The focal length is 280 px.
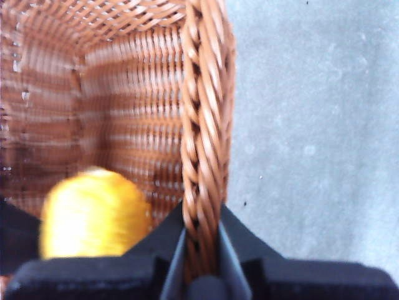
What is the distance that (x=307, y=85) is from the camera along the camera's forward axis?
0.999 feet

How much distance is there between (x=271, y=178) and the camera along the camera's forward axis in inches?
11.59

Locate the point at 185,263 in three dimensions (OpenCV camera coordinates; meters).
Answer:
(-0.007, 0.040, 0.100)

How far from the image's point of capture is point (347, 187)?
263 millimetres

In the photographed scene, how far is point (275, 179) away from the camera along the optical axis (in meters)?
0.29

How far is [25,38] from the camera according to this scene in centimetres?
21.8

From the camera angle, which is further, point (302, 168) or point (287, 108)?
point (287, 108)

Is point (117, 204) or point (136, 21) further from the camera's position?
point (136, 21)

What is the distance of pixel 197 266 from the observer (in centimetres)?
9.7

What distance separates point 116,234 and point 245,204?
0.18 meters

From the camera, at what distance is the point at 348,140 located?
273 millimetres

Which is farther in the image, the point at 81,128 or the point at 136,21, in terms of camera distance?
the point at 81,128

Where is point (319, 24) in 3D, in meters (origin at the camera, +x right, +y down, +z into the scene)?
(0.129, -0.140, 0.318)

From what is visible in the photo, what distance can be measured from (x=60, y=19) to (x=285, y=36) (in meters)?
0.24

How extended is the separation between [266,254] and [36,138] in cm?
21.3

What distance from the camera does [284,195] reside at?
28.4 centimetres

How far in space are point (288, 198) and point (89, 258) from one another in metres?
0.25
